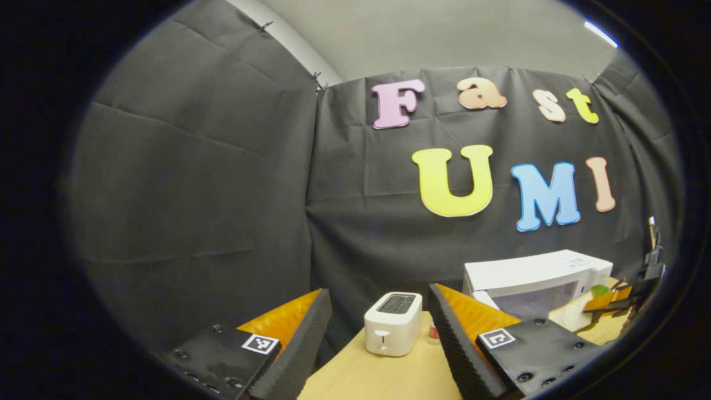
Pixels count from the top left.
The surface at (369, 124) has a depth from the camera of 1003 millimetres.
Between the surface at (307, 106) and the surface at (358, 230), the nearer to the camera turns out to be the surface at (358, 230).
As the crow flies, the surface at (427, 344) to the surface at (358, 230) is 597 millimetres.
